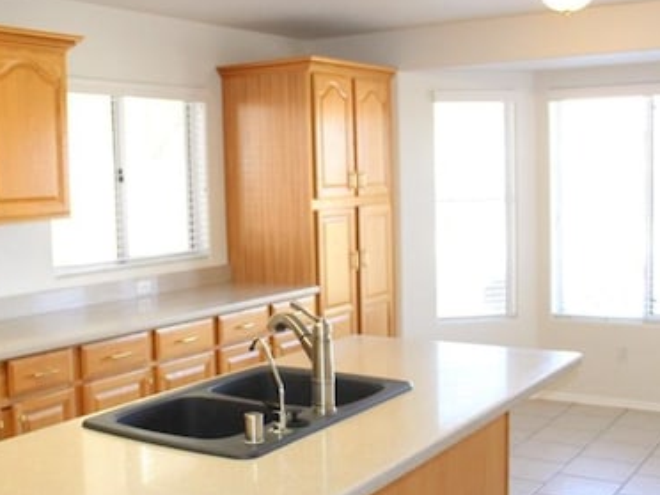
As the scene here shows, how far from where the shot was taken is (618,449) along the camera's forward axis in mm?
5338

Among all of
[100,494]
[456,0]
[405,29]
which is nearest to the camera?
[100,494]

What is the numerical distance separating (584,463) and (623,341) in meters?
1.54

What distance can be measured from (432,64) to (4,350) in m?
3.49

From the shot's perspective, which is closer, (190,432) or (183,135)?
(190,432)

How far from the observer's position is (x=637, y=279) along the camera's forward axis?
634 cm

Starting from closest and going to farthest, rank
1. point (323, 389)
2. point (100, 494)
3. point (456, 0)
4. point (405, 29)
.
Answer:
point (100, 494), point (323, 389), point (456, 0), point (405, 29)

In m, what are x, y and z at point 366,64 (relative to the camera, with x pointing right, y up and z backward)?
(0.22, 1.13, -5.74)

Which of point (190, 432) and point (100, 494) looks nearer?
point (100, 494)

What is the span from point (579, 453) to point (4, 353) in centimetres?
332

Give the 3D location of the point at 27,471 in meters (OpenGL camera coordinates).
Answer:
(-0.69, -0.51, -2.04)

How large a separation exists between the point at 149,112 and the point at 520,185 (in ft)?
9.30

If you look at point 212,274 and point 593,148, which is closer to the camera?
point 212,274

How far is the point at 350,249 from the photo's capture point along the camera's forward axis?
559cm

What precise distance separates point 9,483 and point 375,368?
55.7 inches

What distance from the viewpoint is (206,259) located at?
538 cm

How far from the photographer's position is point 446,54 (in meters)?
5.82

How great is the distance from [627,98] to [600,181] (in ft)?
1.89

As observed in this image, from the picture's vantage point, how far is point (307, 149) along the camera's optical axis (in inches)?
204

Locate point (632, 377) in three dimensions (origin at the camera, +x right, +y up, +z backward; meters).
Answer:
(2.01, -0.87, -6.33)

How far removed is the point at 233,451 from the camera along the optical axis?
2113 millimetres

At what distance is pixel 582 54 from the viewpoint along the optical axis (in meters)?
5.46

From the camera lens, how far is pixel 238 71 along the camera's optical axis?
17.6 ft
